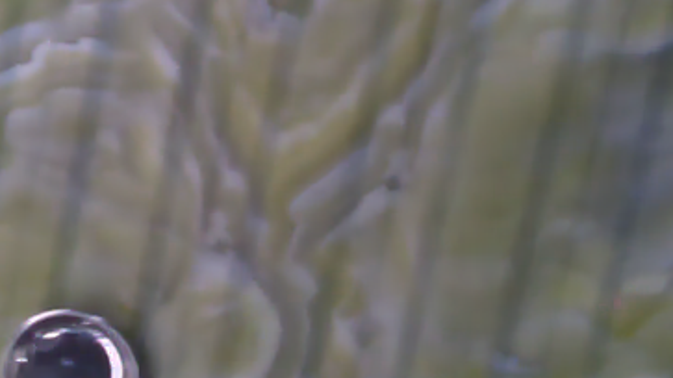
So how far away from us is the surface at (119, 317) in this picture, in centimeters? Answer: 37.2 cm.
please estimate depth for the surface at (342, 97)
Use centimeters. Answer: 36.9 cm.
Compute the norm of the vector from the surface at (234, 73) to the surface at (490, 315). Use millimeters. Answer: 157 mm.
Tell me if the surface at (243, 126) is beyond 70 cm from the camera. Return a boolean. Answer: False
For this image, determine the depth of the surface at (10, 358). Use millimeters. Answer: 365 mm.
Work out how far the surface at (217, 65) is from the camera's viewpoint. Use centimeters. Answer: 36.5 cm.
